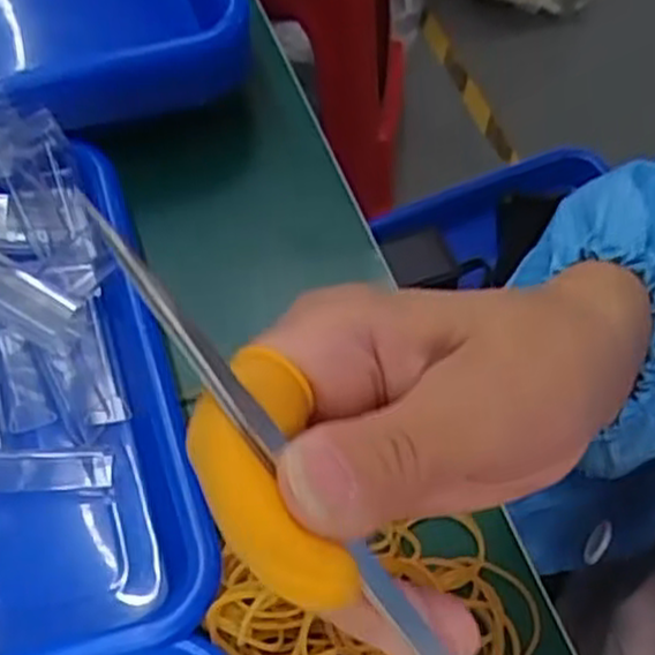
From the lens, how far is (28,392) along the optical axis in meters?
0.34

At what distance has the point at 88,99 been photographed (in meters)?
0.41

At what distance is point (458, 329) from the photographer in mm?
196

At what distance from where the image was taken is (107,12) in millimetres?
623

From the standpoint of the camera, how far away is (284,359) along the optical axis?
0.585 ft

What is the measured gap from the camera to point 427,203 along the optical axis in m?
0.77

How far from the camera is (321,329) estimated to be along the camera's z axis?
18.6 cm

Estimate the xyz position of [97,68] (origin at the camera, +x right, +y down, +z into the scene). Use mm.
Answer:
(-102, -110, 404)

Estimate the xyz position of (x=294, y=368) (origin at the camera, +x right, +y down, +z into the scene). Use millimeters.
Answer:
(-7, 9, 178)

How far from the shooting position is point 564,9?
1.81 meters

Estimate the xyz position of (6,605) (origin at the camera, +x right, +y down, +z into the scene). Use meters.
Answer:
(-0.116, 0.101, 0.294)

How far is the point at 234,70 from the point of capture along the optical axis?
43.3 cm
